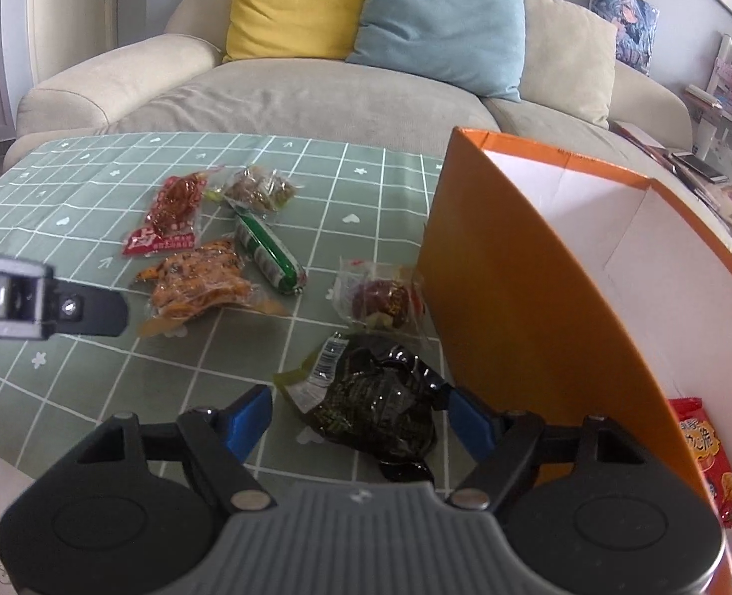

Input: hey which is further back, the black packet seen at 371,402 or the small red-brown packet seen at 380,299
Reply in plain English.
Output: Farther: the small red-brown packet
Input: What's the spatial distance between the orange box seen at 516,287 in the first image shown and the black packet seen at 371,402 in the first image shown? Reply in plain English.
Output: They're about 9 cm apart.
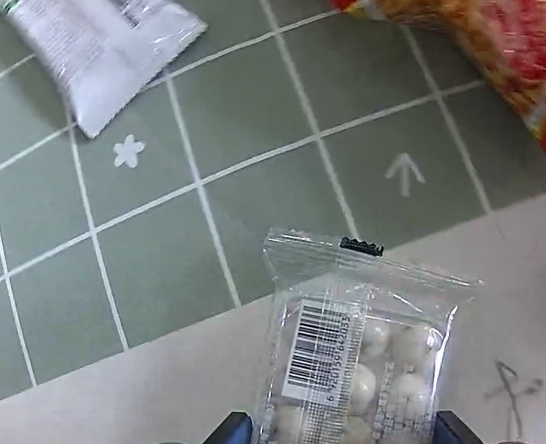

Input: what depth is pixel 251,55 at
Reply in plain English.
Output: 21 cm from the camera.
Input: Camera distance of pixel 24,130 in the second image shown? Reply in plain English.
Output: Approximately 22 cm.
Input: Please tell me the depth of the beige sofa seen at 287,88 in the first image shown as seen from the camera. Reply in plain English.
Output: The beige sofa seen at 287,88 in the first image shown sits about 58 cm away.
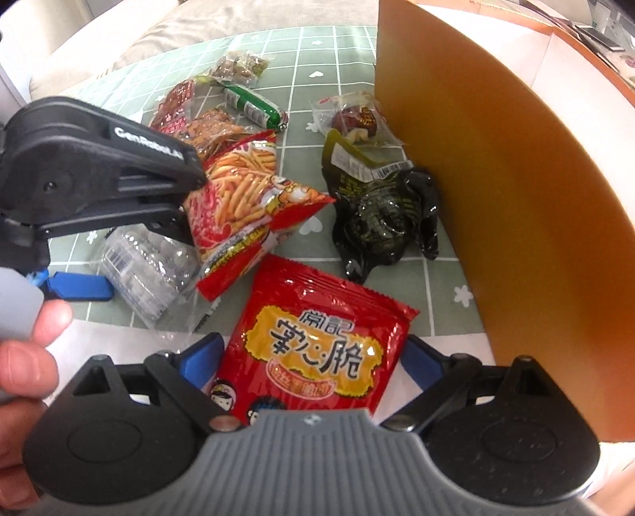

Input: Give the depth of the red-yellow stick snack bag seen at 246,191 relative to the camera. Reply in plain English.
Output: Around 16 cm.
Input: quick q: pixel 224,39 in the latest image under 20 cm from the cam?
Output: no
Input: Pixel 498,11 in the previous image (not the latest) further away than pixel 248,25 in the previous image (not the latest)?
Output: no
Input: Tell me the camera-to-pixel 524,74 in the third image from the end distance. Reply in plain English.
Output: Looks like 81 cm.
